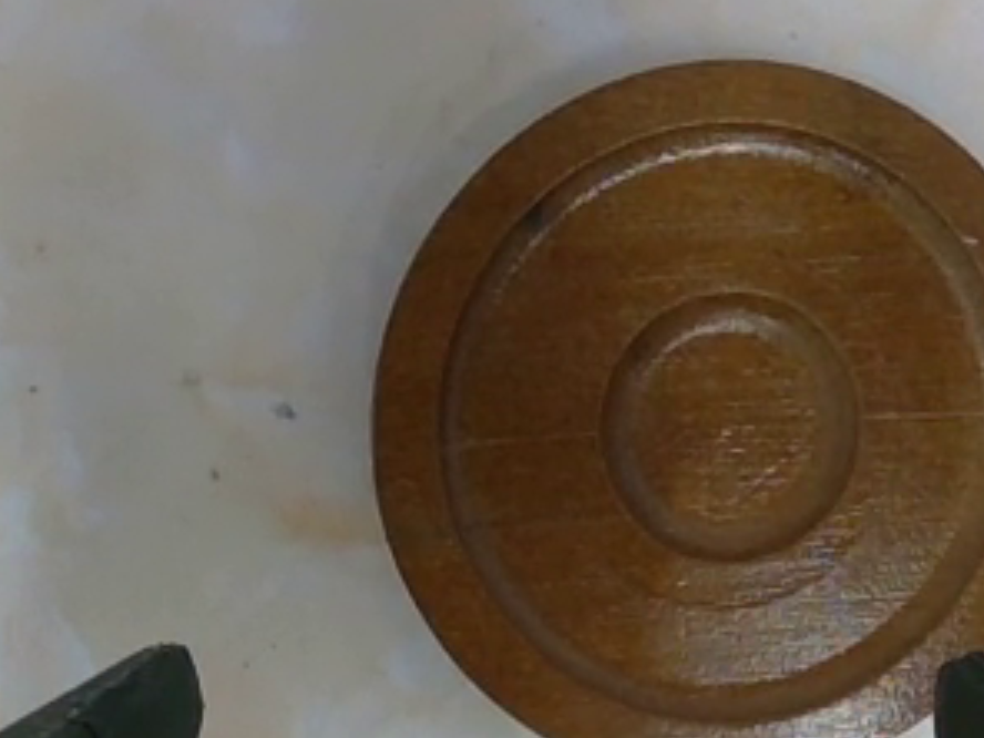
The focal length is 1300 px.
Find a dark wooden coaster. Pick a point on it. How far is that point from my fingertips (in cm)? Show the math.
Where the fingertips would meet: pixel (567, 688), depth ≈ 14.9 cm
Dark wooden coaster: pixel (729, 403), depth ≈ 20.0 cm
Forward = object depth − fingertip depth = 20.0 − 14.9 = 5.1 cm
Right of the fingertips ≈ 2.5 cm
Down from the fingertips ≈ -3.7 cm
Distance = √(forward² + right² + down²) = √(5.1² + 2.5² + (-3.7)²) = 6.8 cm
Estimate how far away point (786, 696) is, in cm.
20.4
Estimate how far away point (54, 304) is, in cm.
19.0
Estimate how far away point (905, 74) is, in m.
0.203
